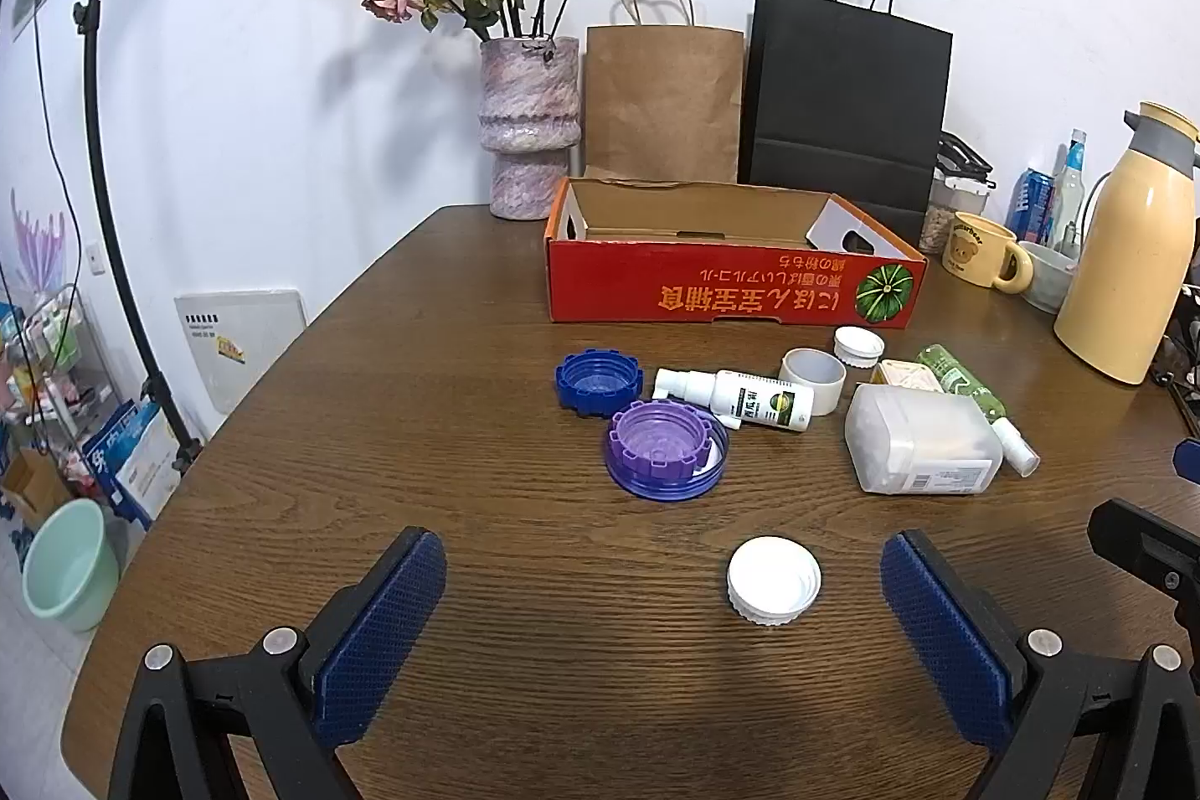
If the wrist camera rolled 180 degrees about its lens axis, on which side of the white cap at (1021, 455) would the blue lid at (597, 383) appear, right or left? Right.
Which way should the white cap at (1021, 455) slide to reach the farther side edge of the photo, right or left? Left.
